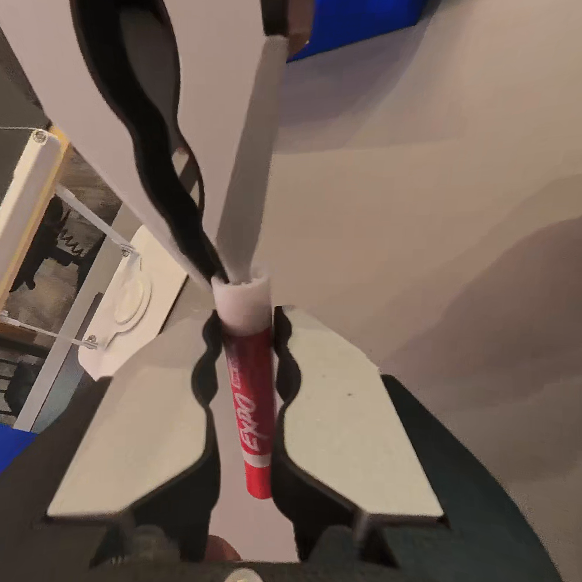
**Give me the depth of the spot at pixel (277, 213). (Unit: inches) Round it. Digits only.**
15

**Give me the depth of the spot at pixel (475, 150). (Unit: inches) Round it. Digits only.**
12

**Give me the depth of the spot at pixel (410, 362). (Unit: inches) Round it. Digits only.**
10

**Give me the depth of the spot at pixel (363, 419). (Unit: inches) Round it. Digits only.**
3

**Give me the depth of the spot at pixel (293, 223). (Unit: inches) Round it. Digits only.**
14

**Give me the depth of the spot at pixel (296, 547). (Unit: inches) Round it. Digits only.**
9

